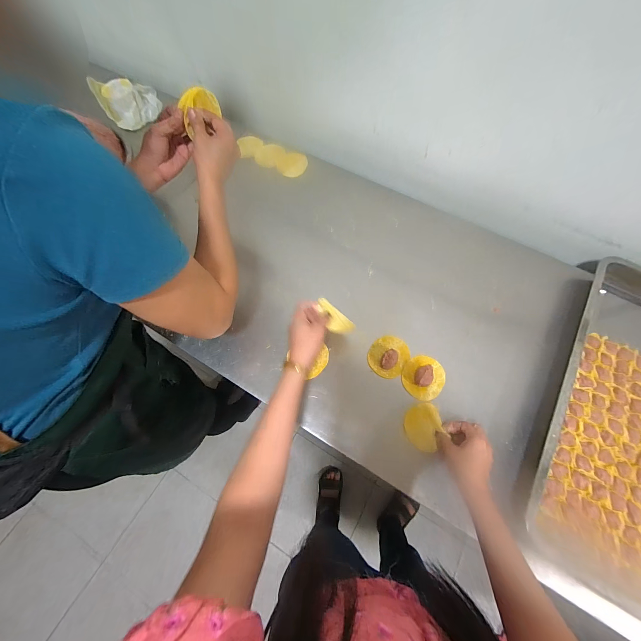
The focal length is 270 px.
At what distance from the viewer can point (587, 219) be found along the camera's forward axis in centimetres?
58.1

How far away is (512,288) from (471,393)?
25.4 centimetres

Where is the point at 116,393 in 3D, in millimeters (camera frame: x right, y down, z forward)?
(-301, 108, 402)

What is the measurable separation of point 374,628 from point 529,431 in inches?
17.50

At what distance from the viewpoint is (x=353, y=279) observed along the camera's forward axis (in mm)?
615

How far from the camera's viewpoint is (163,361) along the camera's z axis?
54.6cm

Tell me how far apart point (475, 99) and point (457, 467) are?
26.76 inches

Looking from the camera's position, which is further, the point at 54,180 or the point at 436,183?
the point at 436,183

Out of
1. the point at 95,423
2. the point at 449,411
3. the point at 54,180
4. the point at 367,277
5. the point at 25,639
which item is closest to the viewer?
the point at 54,180

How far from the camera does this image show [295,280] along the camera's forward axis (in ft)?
2.009

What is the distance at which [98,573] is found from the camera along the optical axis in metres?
1.049

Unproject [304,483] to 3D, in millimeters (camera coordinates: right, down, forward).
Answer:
(-69, 692, 1159)

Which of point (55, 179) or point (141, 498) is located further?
point (141, 498)

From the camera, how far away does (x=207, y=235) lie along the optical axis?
1.438 ft

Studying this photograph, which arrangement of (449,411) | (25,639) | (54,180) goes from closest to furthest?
(54,180) → (449,411) → (25,639)

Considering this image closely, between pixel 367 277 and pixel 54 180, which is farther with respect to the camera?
pixel 367 277

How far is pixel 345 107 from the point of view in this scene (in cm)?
69.1

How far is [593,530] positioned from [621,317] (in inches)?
17.92

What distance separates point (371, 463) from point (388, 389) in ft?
0.440

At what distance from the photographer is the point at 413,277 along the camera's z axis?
0.611 metres

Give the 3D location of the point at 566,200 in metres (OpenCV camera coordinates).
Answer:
(0.527, -0.257, 0.584)

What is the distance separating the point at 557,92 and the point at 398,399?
627mm

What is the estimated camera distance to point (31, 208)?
21.0 centimetres
